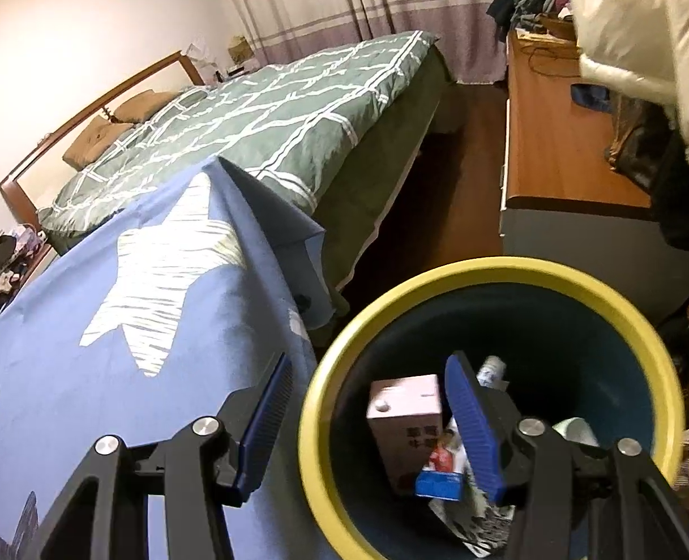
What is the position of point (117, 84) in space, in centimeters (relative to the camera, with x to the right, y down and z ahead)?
(-180.8, -150.4, 196.9)

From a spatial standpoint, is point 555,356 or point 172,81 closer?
point 555,356

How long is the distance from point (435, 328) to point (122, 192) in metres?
1.376

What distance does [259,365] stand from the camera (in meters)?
0.206

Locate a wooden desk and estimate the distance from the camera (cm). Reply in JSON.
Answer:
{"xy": [557, 152], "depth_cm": 50.8}

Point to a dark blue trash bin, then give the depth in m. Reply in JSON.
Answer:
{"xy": [364, 333], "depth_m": 0.237}

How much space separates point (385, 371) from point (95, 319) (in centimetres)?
27.4

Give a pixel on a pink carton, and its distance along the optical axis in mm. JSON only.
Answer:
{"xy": [407, 423], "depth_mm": 221}

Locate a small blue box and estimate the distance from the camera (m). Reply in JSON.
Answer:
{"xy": [439, 484], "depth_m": 0.172}

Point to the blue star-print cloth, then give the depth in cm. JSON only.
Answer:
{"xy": [116, 356], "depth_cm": 22.9}

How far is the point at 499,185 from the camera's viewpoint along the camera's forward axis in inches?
57.99

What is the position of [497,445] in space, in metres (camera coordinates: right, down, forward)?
(0.034, 0.038, 0.068)

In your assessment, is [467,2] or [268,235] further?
[467,2]

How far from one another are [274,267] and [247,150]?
0.660m

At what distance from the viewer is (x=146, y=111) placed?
6.519 ft

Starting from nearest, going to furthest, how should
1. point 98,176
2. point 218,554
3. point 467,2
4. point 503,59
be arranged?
point 218,554, point 98,176, point 467,2, point 503,59

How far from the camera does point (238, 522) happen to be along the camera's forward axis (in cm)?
12.5

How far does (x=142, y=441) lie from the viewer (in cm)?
16.9

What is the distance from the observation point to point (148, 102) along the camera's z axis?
2.043 m

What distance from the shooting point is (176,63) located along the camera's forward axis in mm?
2341

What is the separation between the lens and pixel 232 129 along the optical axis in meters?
1.172

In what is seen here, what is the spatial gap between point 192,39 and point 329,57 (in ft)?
5.976
